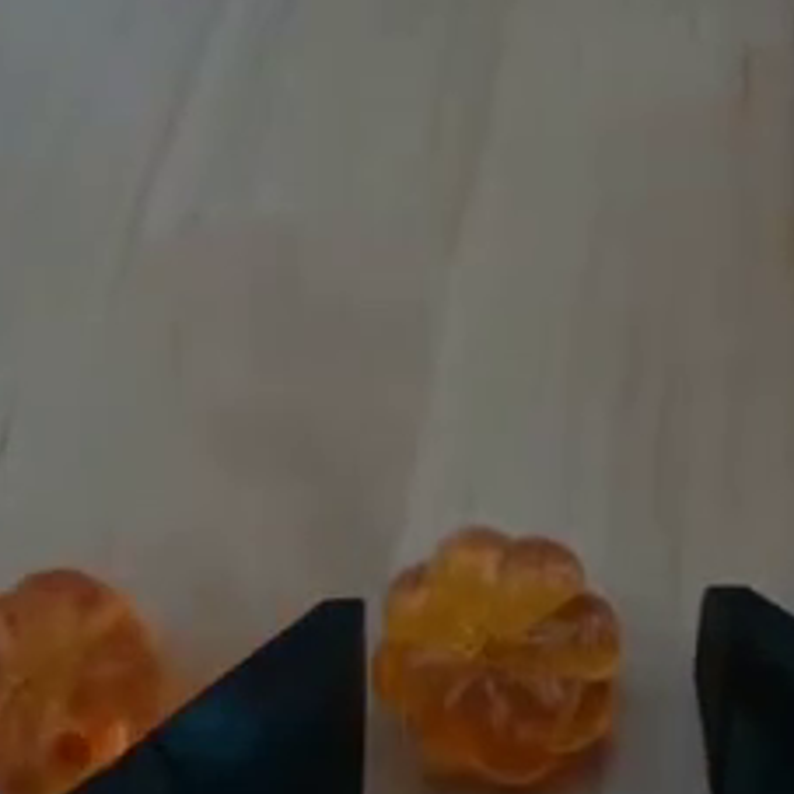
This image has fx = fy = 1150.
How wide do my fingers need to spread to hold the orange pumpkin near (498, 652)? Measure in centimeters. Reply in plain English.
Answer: The width across the orange pumpkin near (498, 652) works out to 2.1 centimeters.
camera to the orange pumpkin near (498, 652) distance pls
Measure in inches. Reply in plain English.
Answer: The orange pumpkin near (498, 652) is at a depth of 4.0 inches.
